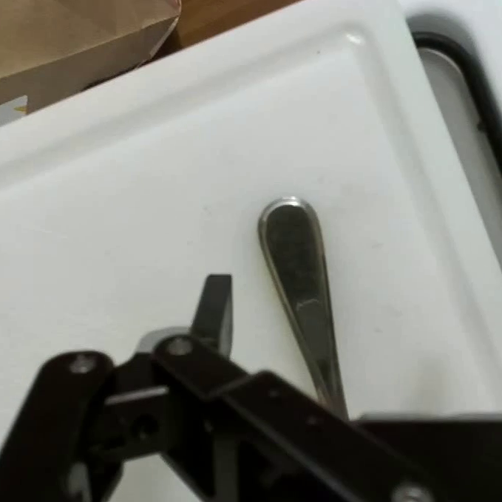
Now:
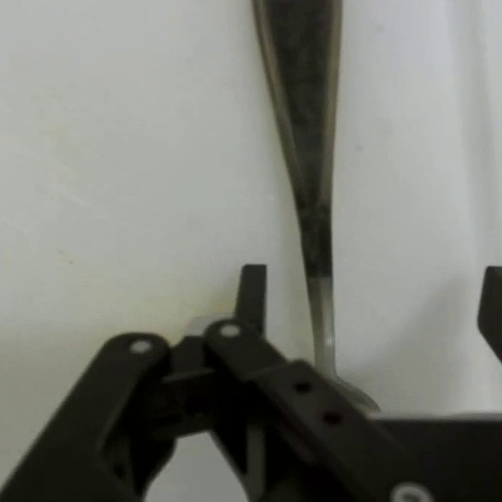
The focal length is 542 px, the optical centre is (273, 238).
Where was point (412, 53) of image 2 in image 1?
[404, 258]
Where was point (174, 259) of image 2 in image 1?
hidden
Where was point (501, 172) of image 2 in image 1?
[494, 334]
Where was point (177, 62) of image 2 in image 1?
[240, 287]
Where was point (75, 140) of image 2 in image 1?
hidden
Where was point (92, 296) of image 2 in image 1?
hidden
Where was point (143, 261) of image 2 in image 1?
hidden
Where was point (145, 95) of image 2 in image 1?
hidden
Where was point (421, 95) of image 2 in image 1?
[417, 286]
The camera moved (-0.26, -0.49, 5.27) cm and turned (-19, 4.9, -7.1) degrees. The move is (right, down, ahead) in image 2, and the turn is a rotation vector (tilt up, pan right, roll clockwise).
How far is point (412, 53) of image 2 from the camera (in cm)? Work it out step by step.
Same point in image 1: (404, 258)
Lens distortion: small
Corrected for the turn = (404, 258) rotated by (19, -4.9, 7.1) degrees = (367, 89)
Parallax in x = 367 - 412 = -45 px
Pixels from centre = 367 - 273 = 94 px
Depth = (focal length * move right - pixels from centre * move ahead) / parallax = (542 * (-0.26) - 94 * 5.27) / (-45) = (-140.92 - 495.38) / (-45) = -636.3 / (-45) = 14.1 cm
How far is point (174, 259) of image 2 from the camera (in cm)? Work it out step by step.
Same point in image 1: hidden, so can't triangulate
Depth ~ 16.0 cm
